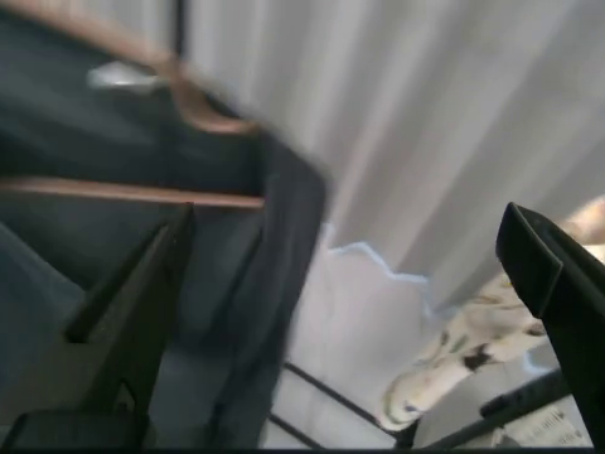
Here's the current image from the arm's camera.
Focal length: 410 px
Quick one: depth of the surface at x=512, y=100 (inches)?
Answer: That's 35.6 inches.
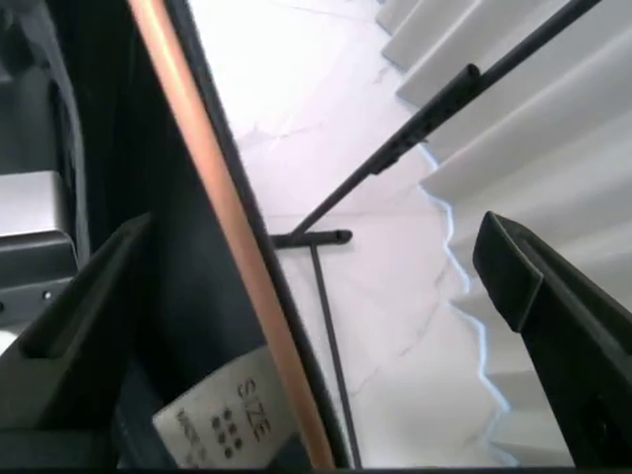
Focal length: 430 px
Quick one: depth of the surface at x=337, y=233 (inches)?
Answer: That's 51.1 inches.
